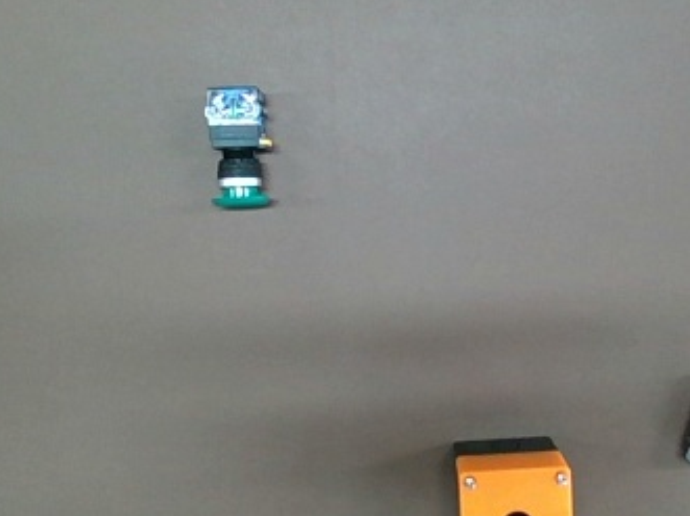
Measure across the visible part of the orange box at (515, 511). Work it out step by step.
Physical size ≈ 7.2 cm
Opposite edges: (461, 515), (571, 508)
Size in the image = sqrt((571 - 461)^2 + (515 - 508)^2) = 110 px
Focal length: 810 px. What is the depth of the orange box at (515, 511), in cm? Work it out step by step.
Distance = focal length * physical size / size in the image = 810 * 7.2 / 110 = 53.0 cm
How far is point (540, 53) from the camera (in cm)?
54.9
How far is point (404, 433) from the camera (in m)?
0.58
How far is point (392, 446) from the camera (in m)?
0.58
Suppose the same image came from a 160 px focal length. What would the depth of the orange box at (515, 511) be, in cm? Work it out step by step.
Distance = focal length * physical size / size in the image = 160 * 7.2 / 110 = 10.5 cm
